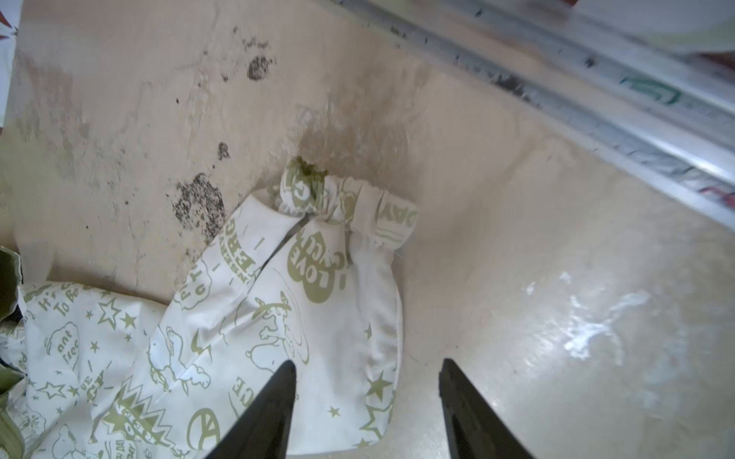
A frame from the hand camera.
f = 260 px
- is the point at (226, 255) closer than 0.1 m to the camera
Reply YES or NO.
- NO.
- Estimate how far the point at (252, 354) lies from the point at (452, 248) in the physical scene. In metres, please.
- The point at (452, 248) and the point at (252, 354) are 0.146 m apart.
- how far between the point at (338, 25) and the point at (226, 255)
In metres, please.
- Between the point at (338, 25) and the point at (226, 255), the distance is 0.146 m.
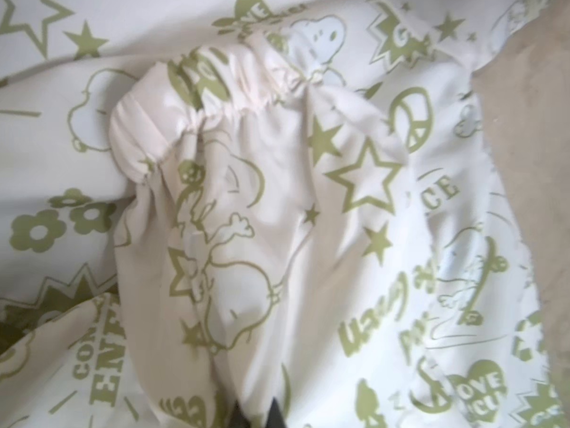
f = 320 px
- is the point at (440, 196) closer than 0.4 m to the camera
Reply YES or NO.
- YES.
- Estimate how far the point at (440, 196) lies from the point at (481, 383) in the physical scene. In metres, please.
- The point at (481, 383) and the point at (440, 196) are 0.100 m apart.
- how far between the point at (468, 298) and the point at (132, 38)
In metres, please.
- Between the point at (468, 298) and the point at (132, 38), the distance is 0.206 m.
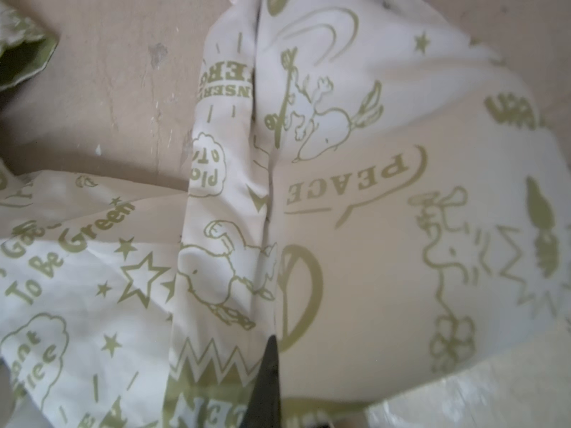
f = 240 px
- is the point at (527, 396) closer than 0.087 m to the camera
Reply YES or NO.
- NO.
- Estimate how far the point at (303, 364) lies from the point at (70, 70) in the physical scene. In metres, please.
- The point at (70, 70) and the point at (303, 364) are 0.273 m apart.
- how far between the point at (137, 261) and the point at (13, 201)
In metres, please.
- Between the point at (137, 261) and the point at (13, 201), the distance is 0.119 m.
